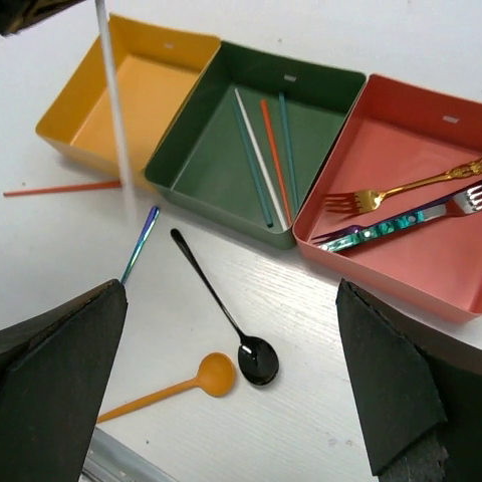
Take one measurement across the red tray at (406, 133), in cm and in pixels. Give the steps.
True span ≈ 20.4 cm
Opposite edges: (384, 291), (458, 99)
Span in the image = √((458 - 384)² + (291 - 99)²) = 206 px
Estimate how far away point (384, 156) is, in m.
0.445
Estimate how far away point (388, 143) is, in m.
0.449
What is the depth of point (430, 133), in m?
0.436
